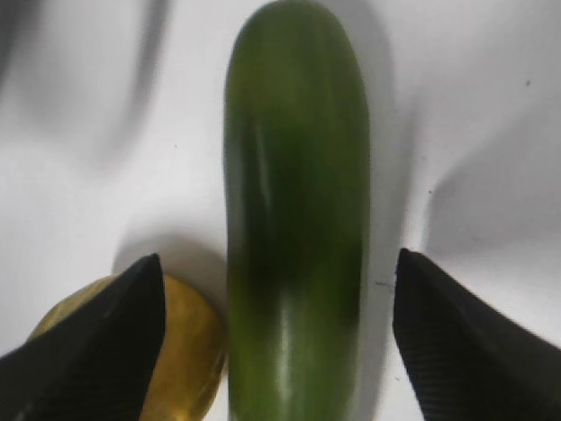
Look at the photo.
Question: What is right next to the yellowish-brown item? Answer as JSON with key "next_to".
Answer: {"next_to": "cucumber"}

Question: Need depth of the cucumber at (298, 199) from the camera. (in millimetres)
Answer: Its depth is about 109 millimeters.

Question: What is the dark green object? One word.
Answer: Cucumber

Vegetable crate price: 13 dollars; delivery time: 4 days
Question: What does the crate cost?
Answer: The crate costs 13 dollars.

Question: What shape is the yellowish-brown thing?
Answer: Rounded, partly hidden

